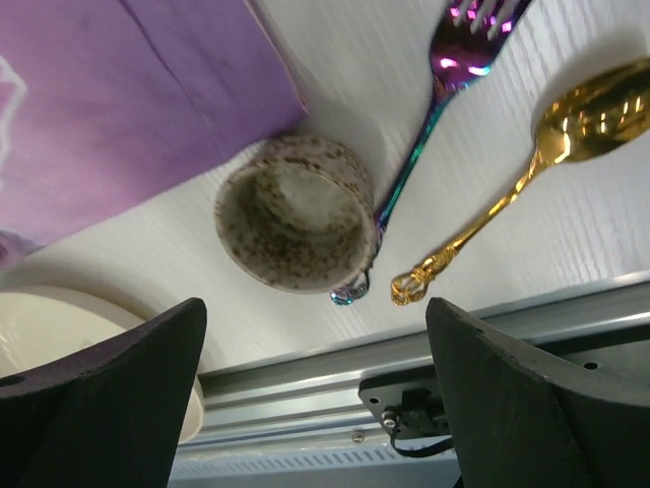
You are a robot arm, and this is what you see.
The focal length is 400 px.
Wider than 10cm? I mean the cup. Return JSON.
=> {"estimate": false}
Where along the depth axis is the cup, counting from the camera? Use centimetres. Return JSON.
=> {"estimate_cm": 21.1}
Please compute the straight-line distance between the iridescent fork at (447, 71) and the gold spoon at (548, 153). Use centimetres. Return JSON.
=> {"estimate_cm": 5.6}
